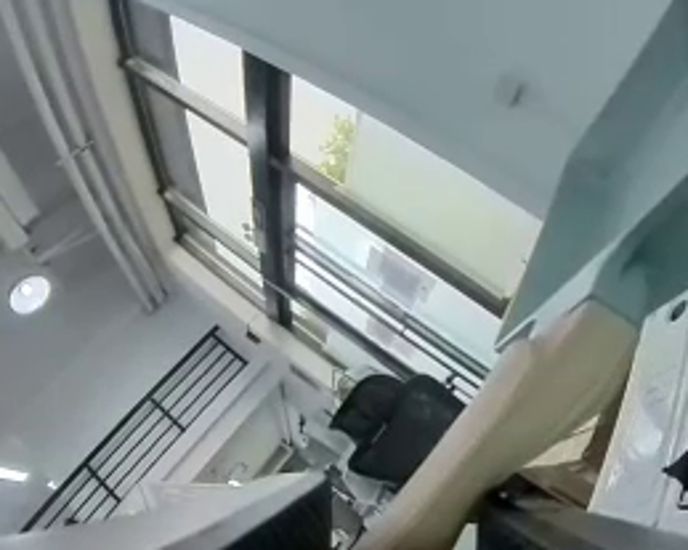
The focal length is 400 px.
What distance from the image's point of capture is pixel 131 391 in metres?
5.481

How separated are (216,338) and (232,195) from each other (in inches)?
126.02

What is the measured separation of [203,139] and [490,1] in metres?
2.879

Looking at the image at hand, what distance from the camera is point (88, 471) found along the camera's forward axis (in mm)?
4817

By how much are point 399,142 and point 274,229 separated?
1651 mm

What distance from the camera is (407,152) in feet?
6.598

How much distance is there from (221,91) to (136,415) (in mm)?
4683

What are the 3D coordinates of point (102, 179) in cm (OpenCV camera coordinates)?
(-273.5, -107.0, 421.0)

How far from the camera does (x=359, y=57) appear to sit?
1432 millimetres

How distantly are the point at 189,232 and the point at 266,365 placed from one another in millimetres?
2216

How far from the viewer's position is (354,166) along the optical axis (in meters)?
2.343

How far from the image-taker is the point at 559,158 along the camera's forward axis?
118.0 centimetres

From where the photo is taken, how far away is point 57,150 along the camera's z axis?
139.06 inches

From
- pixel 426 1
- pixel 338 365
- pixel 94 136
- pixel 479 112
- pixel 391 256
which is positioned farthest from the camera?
pixel 338 365

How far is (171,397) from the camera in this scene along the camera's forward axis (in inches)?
219.47

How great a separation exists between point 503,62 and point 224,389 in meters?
5.656

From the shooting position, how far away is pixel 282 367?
5378 millimetres

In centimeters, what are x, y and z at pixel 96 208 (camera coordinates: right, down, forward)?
(-288.5, -77.1, 436.6)

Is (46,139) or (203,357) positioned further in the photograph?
(203,357)

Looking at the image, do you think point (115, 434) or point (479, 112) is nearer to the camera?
point (479, 112)

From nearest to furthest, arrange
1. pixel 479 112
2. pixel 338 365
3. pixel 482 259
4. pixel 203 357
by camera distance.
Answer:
1. pixel 479 112
2. pixel 482 259
3. pixel 338 365
4. pixel 203 357

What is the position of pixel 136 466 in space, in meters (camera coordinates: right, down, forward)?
(-2.897, 2.582, 4.979)

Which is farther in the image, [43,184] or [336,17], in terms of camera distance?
[43,184]
